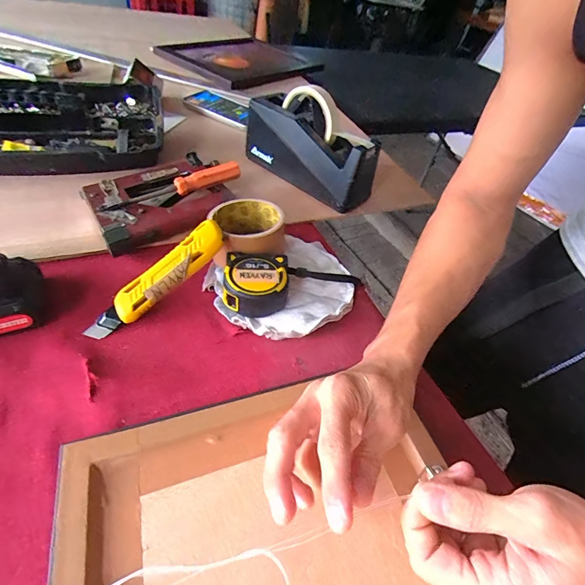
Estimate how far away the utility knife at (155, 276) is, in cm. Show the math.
Edge pixels: (90, 337), (220, 230)
Real span across the view ≈ 16.8 cm
Span in pixels = √((220 - 90)² + (337 - 230)²) = 168 px
Focal length ≈ 350 px
Distance from the camera = focal length × real span / span in pixels = 350 × 16.8 / 168 = 35.0 cm
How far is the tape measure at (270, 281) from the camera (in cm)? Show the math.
Edge pixels: (223, 276), (360, 283)
Real span across the view ≈ 14.8 cm
Span in pixels = √((360 - 223)² + (283 - 276)²) = 137 px
Distance from the camera = focal length × real span / span in pixels = 350 × 14.8 / 137 = 37.8 cm
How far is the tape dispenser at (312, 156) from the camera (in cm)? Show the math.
Edge pixels: (248, 104), (374, 178)
Real span across the view ≈ 21.3 cm
Span in pixels = √((374 - 248)² + (178 - 104)²) = 146 px
Distance from the camera = focal length × real span / span in pixels = 350 × 21.3 / 146 = 51.1 cm
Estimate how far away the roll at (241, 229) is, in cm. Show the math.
Edge pixels: (207, 218), (284, 218)
Real span across the view ≈ 9.2 cm
Span in pixels = 284 - 207 = 77 px
Distance from the camera = focal length × real span / span in pixels = 350 × 9.2 / 77 = 41.8 cm
